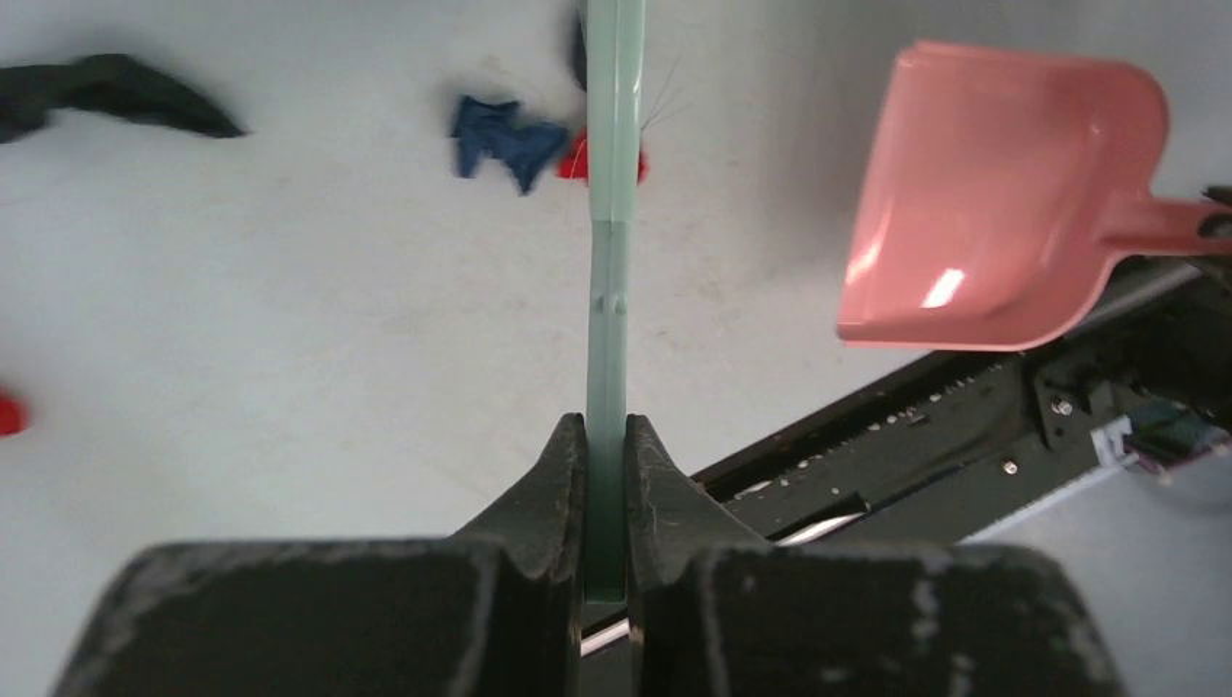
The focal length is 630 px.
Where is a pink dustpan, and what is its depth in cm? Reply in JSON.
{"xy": [1007, 204], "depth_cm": 31.9}
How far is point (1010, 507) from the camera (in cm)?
44.8
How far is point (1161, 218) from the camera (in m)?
0.30
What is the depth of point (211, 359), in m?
0.33
